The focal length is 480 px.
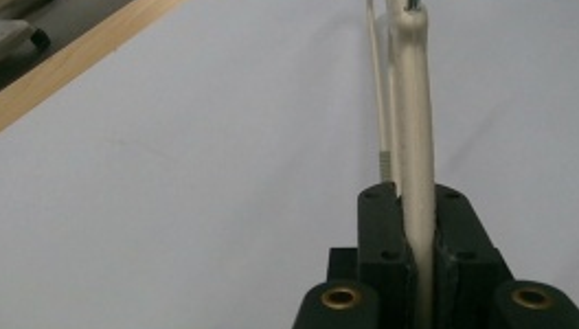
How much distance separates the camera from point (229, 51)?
34.7 cm

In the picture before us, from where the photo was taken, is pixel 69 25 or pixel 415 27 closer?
pixel 415 27

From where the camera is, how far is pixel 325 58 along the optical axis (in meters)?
0.31

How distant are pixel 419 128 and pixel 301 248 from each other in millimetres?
150

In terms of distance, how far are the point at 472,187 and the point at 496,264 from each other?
152 mm

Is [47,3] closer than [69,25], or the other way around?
[69,25]

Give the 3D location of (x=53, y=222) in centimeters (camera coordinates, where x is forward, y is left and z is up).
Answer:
(29.3, 13.4, -3.4)

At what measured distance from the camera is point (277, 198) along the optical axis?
0.25 metres

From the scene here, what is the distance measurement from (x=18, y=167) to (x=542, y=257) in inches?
12.61

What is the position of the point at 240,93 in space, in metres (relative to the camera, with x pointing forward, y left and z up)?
(0.314, 0.030, 0.045)

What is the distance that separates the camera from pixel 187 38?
1.224ft

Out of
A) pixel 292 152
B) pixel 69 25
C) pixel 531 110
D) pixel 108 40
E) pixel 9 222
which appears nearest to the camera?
pixel 531 110

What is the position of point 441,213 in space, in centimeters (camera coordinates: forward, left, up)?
(9.2, -3.1, -1.0)

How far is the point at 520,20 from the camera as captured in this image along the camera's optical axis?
0.28m

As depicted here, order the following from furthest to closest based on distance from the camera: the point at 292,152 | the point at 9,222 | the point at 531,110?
the point at 9,222
the point at 292,152
the point at 531,110

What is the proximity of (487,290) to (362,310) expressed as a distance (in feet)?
0.08

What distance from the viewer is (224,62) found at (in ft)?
1.11

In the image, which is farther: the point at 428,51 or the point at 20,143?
the point at 20,143

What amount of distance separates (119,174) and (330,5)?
0.596ft

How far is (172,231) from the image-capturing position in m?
0.26

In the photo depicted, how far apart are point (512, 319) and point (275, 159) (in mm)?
211

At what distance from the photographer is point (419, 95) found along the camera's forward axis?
8.6 centimetres

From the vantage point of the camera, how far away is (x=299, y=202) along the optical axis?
245 mm
